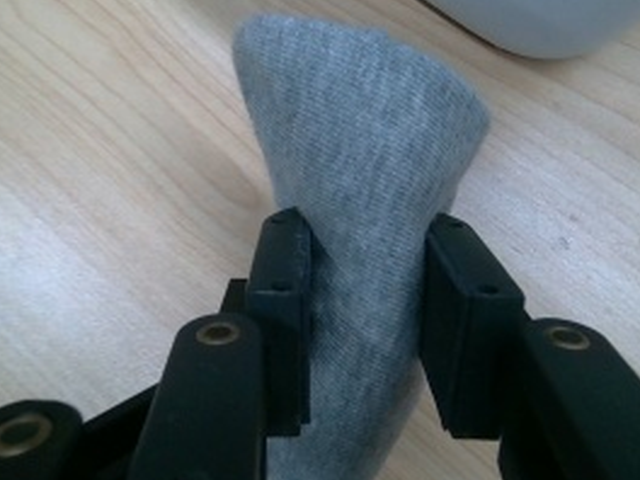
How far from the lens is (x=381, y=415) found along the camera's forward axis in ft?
0.310

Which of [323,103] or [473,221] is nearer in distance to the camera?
[323,103]

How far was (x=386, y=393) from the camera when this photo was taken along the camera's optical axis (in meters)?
0.093

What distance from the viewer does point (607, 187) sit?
0.150 metres

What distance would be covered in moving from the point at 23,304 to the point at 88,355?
0.024 meters

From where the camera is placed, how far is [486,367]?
0.077 m

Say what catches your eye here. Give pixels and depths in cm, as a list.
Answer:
- grey knitted sock (357,224): 9.1 cm

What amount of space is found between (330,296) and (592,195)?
97 mm

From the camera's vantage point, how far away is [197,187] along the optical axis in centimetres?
15.2

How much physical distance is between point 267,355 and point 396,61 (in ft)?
0.164

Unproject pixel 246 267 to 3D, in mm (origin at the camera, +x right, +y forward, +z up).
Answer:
(-21, 148, -8)

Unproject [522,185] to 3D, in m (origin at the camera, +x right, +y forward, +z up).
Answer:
(0.058, 0.151, 0.016)

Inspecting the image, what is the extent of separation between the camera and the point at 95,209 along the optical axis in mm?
151

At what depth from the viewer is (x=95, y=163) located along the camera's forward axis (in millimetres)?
153

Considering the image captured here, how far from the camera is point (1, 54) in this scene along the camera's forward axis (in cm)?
15.7

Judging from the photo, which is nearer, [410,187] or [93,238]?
[410,187]

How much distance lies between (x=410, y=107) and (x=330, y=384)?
4.9 centimetres

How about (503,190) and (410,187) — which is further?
(503,190)
